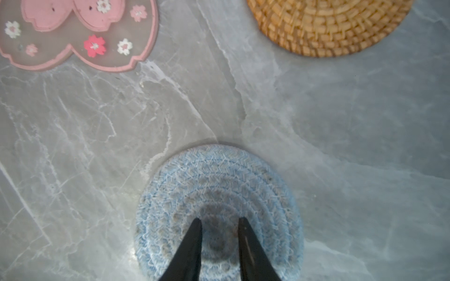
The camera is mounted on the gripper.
**How wide does the pink flower near x=94, y=43 measure (cm)?**
1.5 cm

**How far is the pink flower near x=94, y=43 from me, looking through this camera (cm)?**
10.8 cm

**How far is the grey-blue woven round from me, looking through this camera (cm)?**
9.8 cm

**how far the pink flower near x=94, y=43 from the tan rattan coaster near x=314, y=27
Give it in cm.**
14.4 cm

